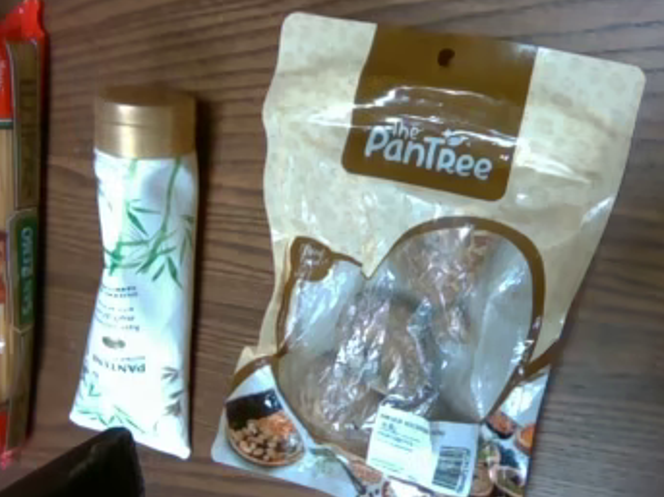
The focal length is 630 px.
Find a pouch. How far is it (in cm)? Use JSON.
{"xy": [438, 180], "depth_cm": 26.1}
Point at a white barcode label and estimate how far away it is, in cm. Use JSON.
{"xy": [438, 451], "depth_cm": 28.4}
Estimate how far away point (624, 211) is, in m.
0.262
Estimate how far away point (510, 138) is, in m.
0.256
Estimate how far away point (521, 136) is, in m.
0.255
